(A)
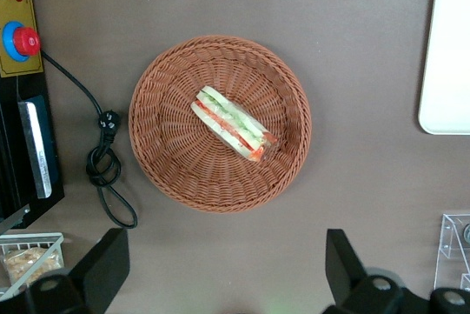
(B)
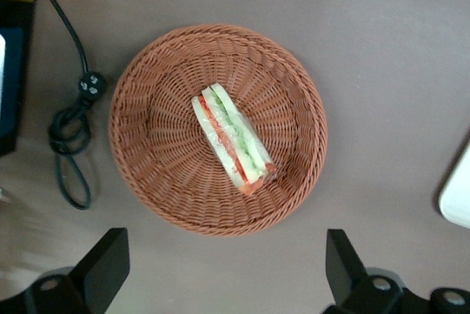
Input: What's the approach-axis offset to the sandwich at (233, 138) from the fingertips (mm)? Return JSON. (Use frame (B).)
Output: {"estimate_mm": 242}
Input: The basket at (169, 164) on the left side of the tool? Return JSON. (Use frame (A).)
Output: {"estimate": true}
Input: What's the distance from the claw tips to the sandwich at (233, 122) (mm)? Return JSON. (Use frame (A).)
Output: {"estimate_mm": 336}
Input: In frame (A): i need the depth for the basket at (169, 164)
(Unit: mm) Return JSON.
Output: {"estimate_mm": 591}
